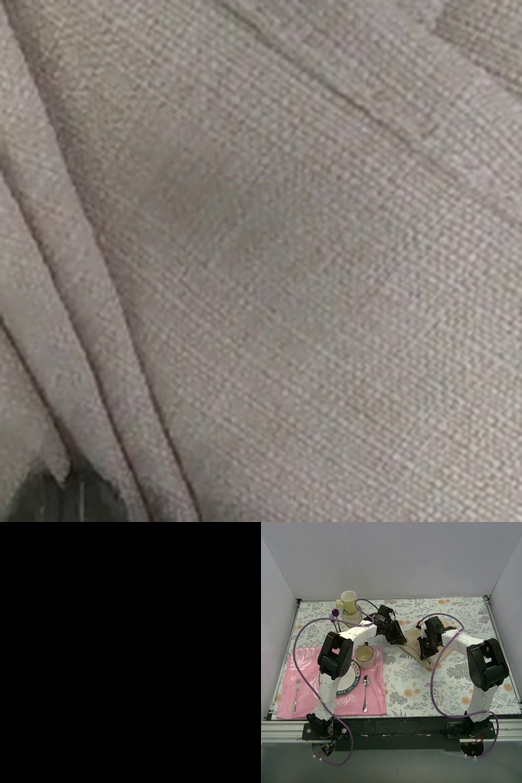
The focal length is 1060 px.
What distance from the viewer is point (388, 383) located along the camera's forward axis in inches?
5.32

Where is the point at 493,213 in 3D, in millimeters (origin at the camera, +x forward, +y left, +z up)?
(128, -26, 5)

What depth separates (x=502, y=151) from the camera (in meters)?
0.125

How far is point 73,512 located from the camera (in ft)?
0.406

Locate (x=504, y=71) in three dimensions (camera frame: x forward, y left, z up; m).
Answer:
(0.127, -0.026, 0.021)

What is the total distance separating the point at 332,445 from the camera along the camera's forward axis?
13.9 centimetres

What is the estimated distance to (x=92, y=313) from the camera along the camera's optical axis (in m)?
0.131

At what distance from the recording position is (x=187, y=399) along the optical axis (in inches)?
5.45

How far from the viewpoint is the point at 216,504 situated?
0.470 ft

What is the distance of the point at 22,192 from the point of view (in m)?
0.125

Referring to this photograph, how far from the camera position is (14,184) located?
0.125 metres

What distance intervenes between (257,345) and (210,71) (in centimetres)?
3.4

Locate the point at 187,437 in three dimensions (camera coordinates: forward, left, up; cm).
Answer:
(14.0, 1.0, -2.3)
